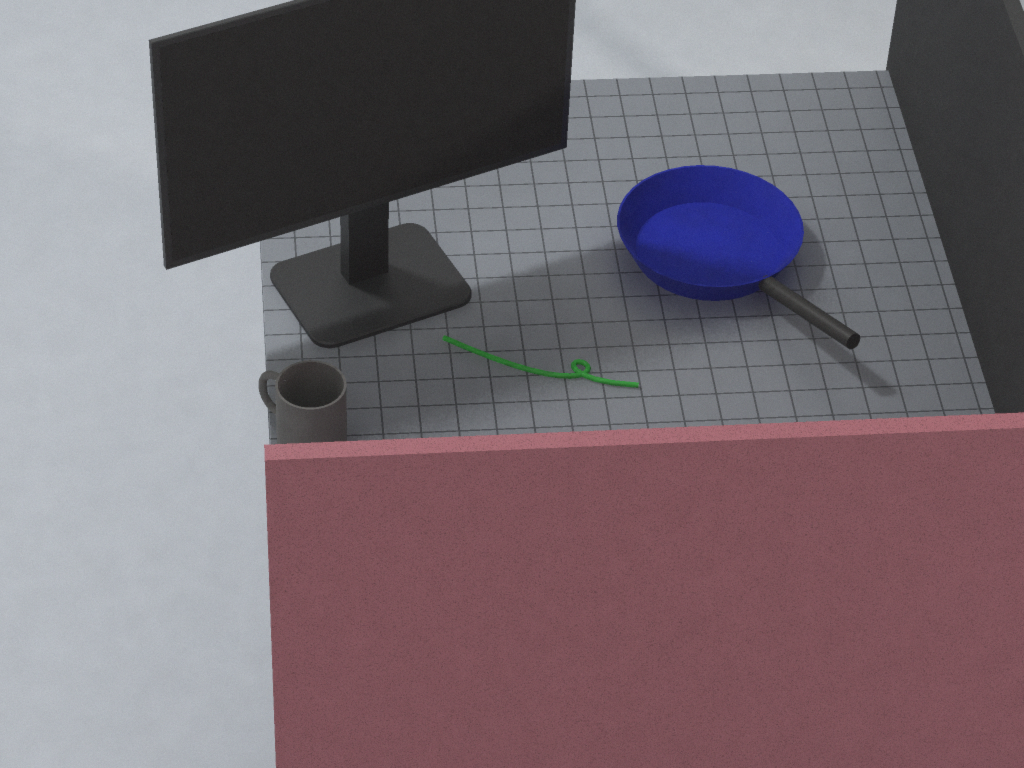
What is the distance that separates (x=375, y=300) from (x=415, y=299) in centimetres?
5.0

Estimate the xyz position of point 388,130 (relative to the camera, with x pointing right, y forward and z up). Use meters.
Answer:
(-0.149, 3.404, 0.306)

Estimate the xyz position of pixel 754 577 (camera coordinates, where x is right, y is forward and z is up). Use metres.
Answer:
(0.235, 2.731, -0.187)

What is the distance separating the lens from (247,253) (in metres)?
4.79

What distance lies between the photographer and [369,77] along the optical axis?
3.33 m

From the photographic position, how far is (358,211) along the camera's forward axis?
348.2 centimetres

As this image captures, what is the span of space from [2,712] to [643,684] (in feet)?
4.93

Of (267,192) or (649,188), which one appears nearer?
(267,192)

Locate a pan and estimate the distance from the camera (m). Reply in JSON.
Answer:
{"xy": [718, 238], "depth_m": 3.657}

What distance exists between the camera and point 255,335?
4.64m

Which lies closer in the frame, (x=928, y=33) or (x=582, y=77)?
(x=928, y=33)

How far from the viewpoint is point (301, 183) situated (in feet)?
11.13

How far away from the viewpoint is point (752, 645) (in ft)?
9.19

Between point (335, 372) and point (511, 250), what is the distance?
403 mm

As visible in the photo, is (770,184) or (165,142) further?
(770,184)

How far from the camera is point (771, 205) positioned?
367.4cm

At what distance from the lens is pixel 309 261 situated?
3.59m

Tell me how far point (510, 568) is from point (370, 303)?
907mm
